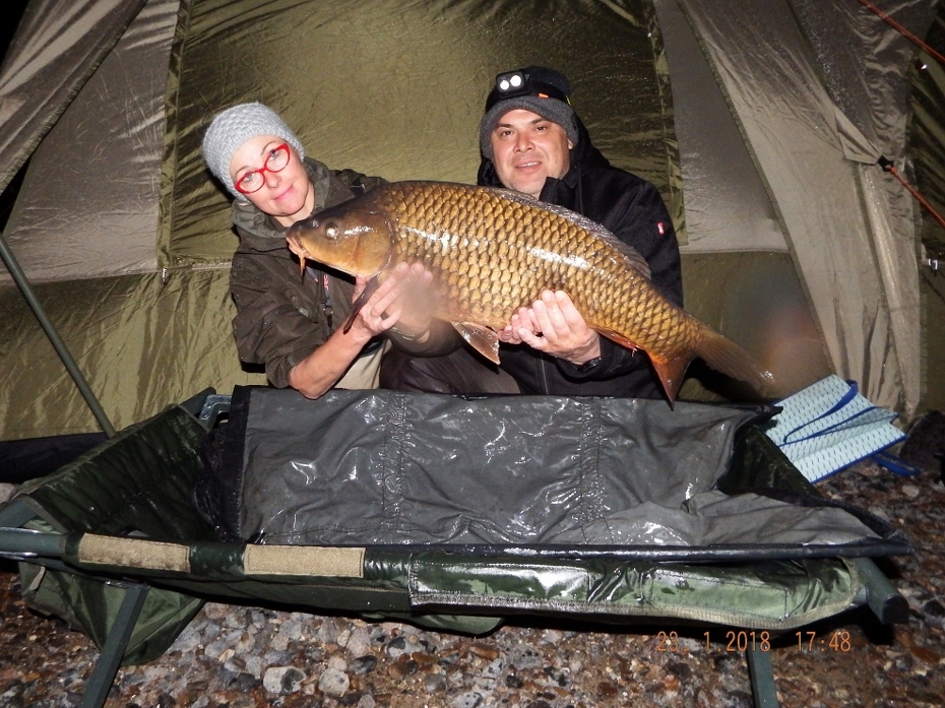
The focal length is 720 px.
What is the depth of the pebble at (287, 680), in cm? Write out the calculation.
Opposite edges: (262, 681), (306, 678)
True span ≈ 9.6 cm
Apparent span = √((306 − 262)² + (681 − 678)²) = 44 px
Distance from the camera = focal length × true span ÷ apparent span = 720 × 9.6 ÷ 44 = 157.1 cm
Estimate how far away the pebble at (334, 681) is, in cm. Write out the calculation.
Opposite edges: (318, 681), (349, 681)
True span ≈ 6.7 cm
Apparent span = 349 − 318 = 31 px
Distance from the camera = focal length × true span ÷ apparent span = 720 × 6.7 ÷ 31 = 155.6 cm
